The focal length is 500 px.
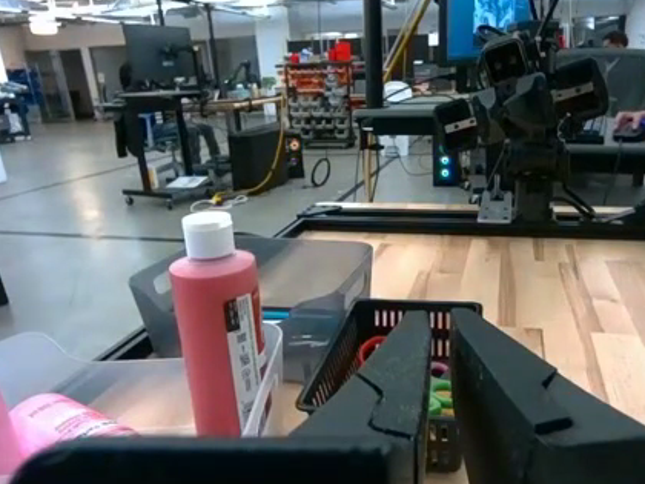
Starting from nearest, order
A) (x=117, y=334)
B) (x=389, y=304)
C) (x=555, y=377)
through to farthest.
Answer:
(x=555, y=377)
(x=389, y=304)
(x=117, y=334)

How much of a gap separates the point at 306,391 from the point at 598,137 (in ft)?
3.40

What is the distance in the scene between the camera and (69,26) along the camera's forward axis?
5.93m

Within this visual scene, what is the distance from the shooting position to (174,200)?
4.80 meters

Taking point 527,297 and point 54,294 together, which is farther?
point 54,294

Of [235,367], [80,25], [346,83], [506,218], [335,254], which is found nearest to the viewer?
[235,367]

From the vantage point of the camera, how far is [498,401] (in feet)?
0.22

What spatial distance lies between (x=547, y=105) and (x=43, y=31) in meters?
6.74

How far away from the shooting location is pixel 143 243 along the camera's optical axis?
381.6 cm

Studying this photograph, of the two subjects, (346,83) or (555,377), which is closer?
(555,377)

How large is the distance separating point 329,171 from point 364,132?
3987mm

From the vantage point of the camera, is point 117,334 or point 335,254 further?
point 117,334

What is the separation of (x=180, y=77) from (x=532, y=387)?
4853 millimetres

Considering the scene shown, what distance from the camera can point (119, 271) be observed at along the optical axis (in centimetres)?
336.0

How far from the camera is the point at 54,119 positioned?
622.7 cm

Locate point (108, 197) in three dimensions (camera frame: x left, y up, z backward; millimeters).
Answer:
(2057, 434, -5153)

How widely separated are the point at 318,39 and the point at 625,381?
5442 millimetres

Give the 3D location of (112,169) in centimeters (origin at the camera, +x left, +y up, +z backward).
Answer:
(234.7, 82.0, -600.2)

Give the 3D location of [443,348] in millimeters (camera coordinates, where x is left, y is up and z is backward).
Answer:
(-105, -92, -421)

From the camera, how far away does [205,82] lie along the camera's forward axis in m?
4.74

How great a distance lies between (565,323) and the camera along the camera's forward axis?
46.4 centimetres

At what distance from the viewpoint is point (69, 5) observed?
5808 millimetres

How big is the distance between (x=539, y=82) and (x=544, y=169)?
0.670ft
